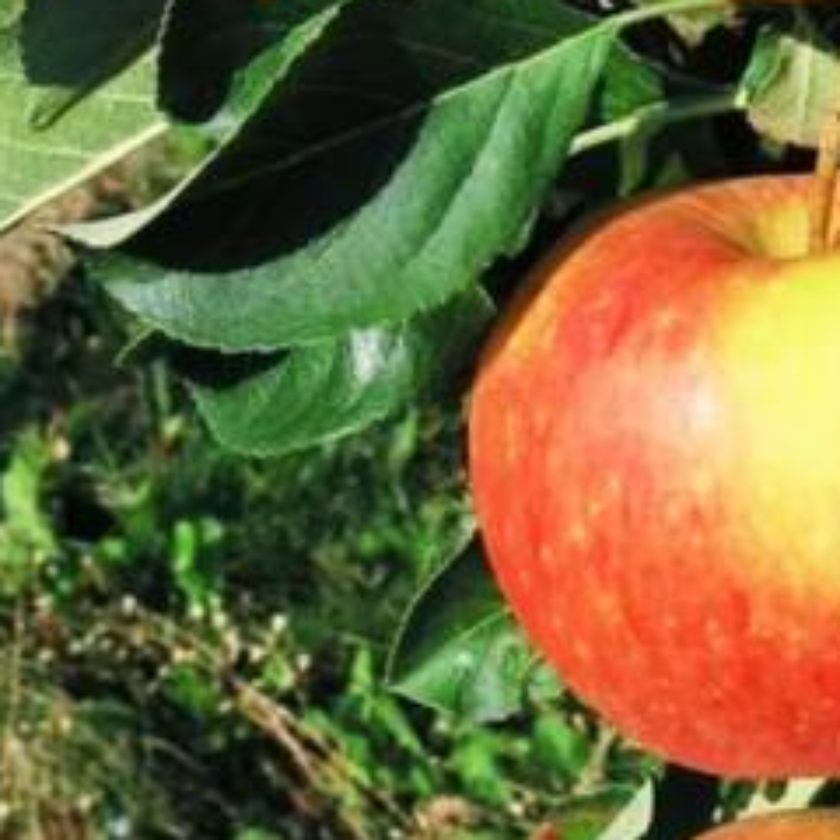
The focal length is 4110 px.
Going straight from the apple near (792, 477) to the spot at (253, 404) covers 2.8 in.
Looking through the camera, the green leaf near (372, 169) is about 18.6 in away.
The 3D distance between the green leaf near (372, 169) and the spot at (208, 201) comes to 0.8 in.
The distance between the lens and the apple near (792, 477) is 18.5 in.
